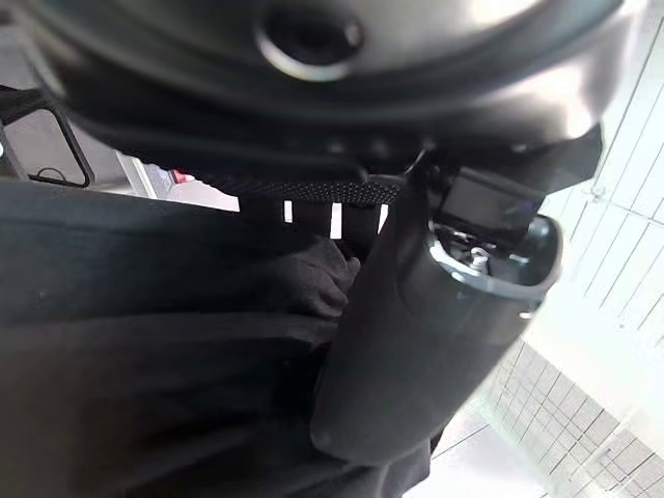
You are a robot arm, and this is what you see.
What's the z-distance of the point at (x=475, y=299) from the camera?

6.9 centimeters

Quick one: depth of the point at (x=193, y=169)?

7.4 centimeters

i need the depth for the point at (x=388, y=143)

6.4 centimeters

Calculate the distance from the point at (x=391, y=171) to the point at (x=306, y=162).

2.2 centimeters

